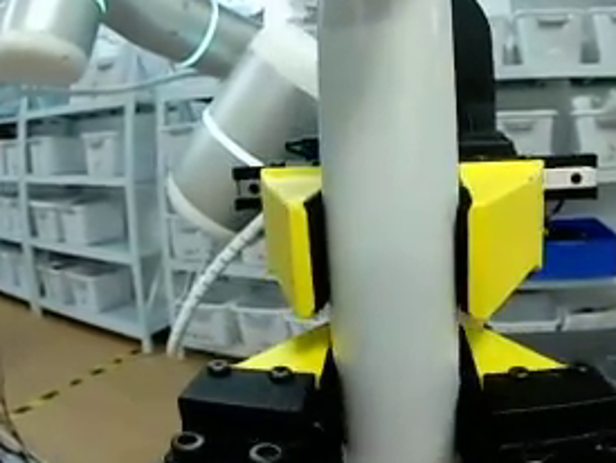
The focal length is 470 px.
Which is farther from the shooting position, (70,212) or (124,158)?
(70,212)

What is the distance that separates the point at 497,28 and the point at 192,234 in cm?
168.3

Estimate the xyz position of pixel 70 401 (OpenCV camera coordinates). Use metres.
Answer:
(-1.107, 0.800, 1.887)

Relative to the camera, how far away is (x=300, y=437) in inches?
3.09

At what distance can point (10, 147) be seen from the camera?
301.2 cm

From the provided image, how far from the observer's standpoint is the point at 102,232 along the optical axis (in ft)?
9.14

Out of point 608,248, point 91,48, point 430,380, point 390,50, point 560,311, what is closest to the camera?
point 390,50

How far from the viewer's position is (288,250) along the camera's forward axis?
0.09 m

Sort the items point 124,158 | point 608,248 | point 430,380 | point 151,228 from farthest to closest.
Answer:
point 151,228, point 124,158, point 608,248, point 430,380

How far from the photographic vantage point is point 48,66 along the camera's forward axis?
42.6 centimetres

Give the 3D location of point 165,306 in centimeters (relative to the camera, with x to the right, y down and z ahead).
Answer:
(-84.8, 45.7, 270.1)

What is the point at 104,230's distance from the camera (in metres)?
2.80

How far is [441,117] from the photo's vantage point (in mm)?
68

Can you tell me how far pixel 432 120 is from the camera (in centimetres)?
6.8

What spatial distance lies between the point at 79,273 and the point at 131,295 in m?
0.37

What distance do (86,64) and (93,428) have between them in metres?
1.71

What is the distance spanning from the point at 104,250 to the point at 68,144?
2.425ft

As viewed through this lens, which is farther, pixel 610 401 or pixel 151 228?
pixel 151 228

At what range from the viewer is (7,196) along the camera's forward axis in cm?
321.3

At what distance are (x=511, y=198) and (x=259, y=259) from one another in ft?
6.97

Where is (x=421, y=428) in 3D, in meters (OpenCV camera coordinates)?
(0.022, 0.042, 0.093)

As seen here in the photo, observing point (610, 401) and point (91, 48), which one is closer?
point (610, 401)
